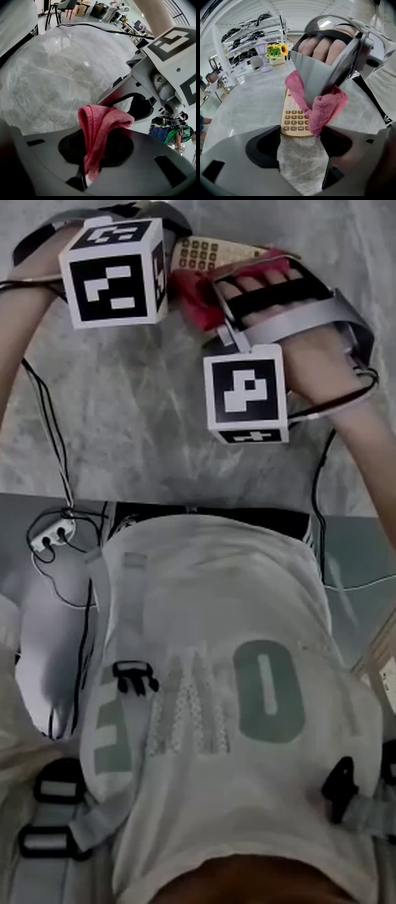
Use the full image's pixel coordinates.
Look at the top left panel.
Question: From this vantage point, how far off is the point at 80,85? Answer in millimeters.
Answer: 127 mm

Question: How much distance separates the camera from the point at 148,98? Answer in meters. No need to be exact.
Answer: 0.07 m

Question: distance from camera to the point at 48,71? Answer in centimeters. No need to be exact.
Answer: 10 cm

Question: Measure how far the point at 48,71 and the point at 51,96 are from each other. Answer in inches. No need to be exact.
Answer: 2 in

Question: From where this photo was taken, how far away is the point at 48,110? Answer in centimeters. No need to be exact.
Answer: 10 cm

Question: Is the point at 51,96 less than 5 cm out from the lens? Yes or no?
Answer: No

